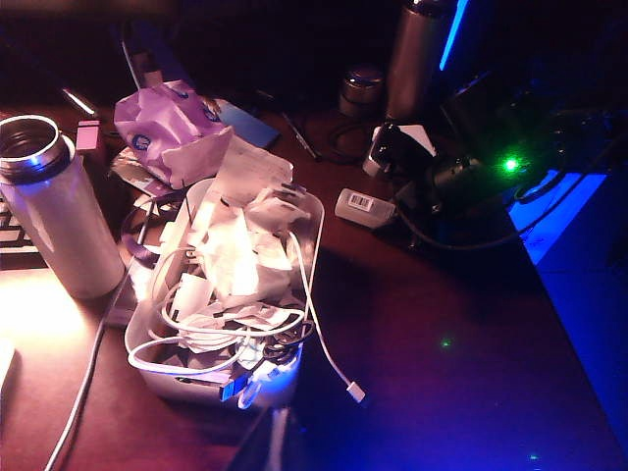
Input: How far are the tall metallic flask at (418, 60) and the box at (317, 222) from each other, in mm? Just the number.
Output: 314
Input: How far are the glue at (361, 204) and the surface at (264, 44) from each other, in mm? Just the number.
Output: 406
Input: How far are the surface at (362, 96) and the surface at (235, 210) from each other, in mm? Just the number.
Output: 334
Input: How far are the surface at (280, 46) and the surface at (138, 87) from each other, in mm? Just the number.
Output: 269
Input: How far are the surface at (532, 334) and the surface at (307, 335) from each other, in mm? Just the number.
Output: 285
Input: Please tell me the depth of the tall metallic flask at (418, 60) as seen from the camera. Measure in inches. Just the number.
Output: 25
